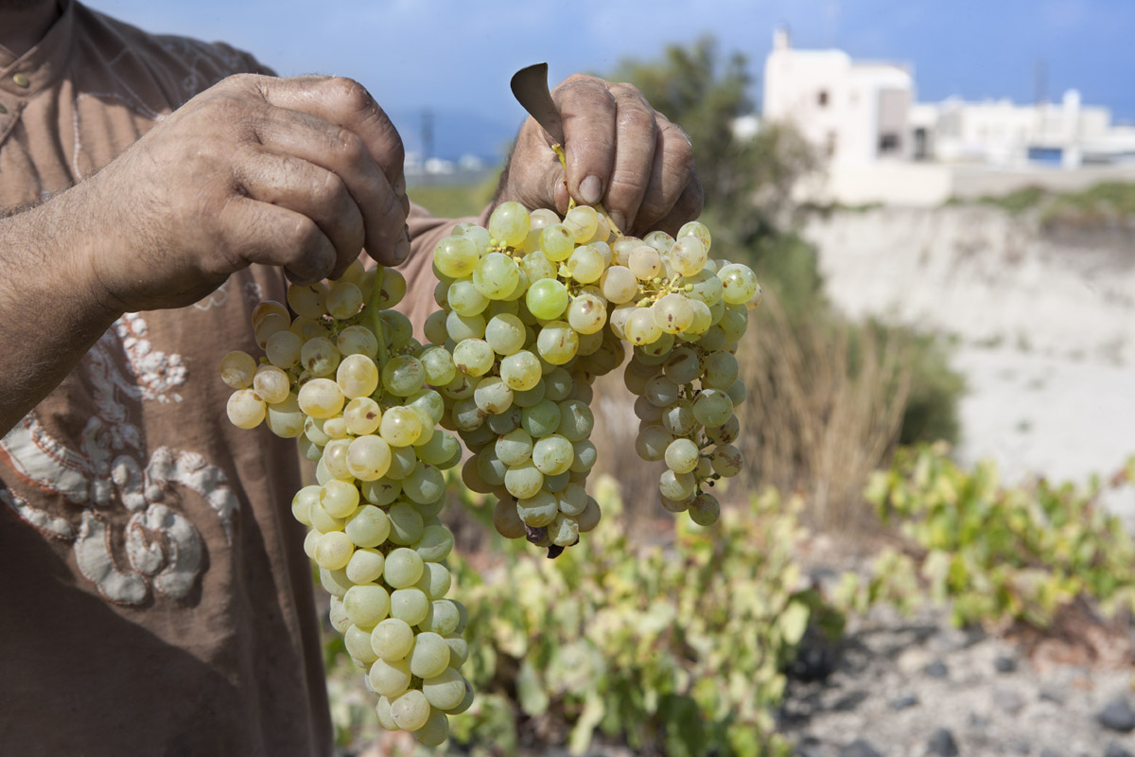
(1) Length of the bunch of white grapes at column 367, row 483?
[1] 42.5 cm [2] 13.6 cm [3] 24.0 cm [4] 75.3 cm
Solution: 3
(2) the depth at the bunch of white grapes at column 367, row 483?
[1] 58.8 cm [2] 88.8 cm [3] 38.9 cm [4] 134.3 cm
Solution: 1
